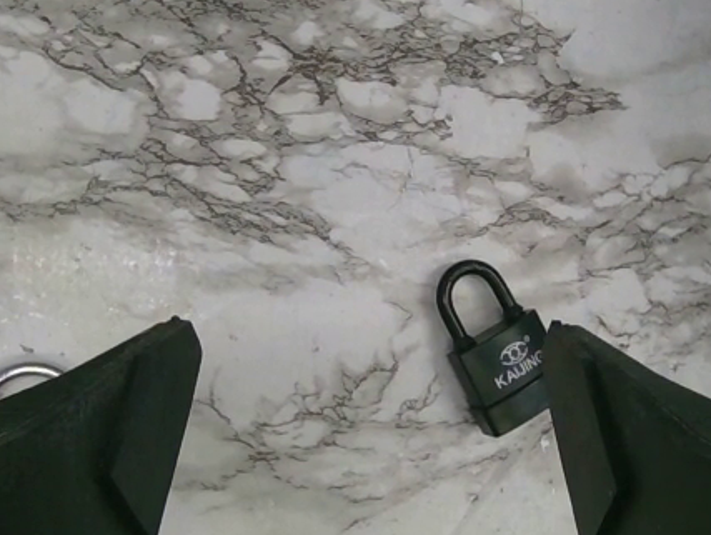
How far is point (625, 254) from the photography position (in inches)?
15.33

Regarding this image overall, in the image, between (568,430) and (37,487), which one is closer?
(37,487)

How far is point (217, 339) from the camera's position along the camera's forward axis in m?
0.324

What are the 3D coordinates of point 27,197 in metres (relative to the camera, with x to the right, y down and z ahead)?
(-0.149, -0.032, 0.306)

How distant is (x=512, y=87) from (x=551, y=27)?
50 millimetres

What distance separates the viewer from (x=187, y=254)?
323 mm

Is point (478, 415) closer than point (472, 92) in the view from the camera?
Yes

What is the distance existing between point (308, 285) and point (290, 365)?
0.135 feet

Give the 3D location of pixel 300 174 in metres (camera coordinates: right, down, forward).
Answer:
(-0.028, -0.048, 0.340)

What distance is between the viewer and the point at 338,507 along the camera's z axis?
33.4 centimetres

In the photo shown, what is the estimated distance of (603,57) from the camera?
39.5 cm

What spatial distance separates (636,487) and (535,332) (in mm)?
256

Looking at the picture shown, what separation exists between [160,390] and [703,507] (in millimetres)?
98

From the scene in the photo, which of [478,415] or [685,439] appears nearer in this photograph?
[685,439]

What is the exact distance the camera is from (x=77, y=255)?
1.016 feet

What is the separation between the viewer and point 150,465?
0.126 metres

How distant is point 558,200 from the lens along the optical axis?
1.245 ft

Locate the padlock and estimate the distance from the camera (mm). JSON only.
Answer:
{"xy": [498, 357], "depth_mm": 334}
